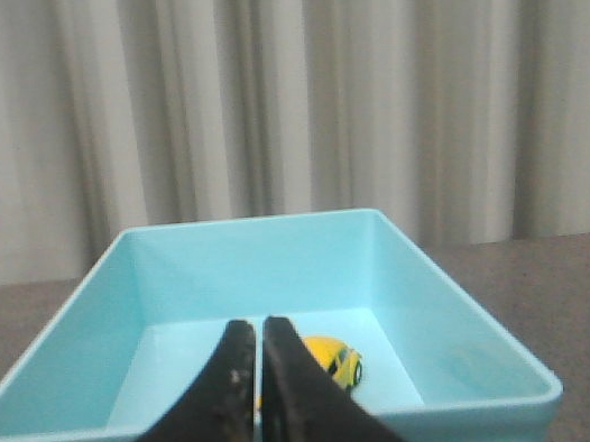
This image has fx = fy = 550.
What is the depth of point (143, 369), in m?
0.45
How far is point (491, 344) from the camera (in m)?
0.28
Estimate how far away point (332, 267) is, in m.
0.52
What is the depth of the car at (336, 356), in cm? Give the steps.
Actual size ≈ 4.6 cm
Edges: (318, 336), (360, 381)
Size in pixels = √((360 − 318)² + (381 − 336)²) = 62 px
Distance = focal length × actual size / size in pixels = 550 × 4.6 / 62 = 40.8 cm
